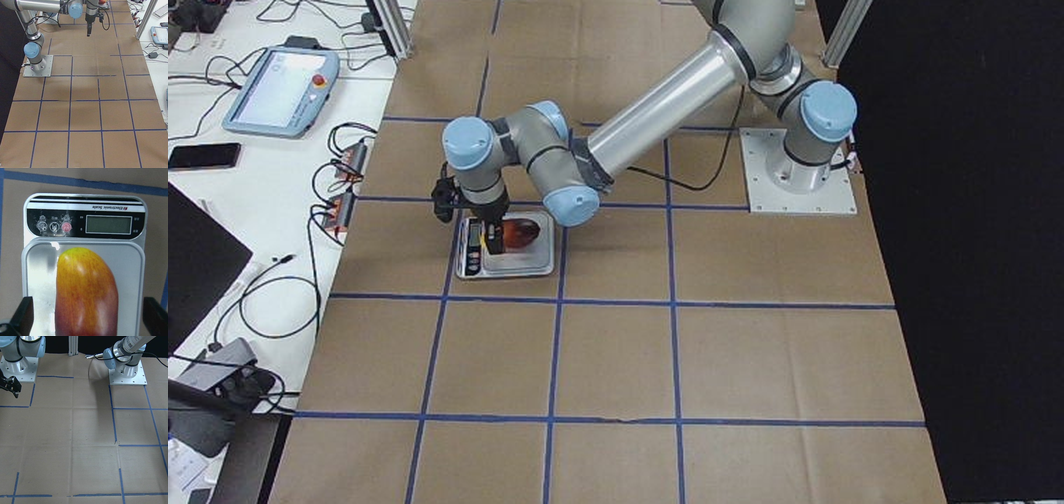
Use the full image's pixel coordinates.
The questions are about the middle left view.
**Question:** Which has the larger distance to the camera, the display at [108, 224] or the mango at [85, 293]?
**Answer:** The display lies farther out.

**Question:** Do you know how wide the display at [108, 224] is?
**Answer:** Just about 0.023 m.

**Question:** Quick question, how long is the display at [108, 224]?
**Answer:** Best guess, 0.056 m.

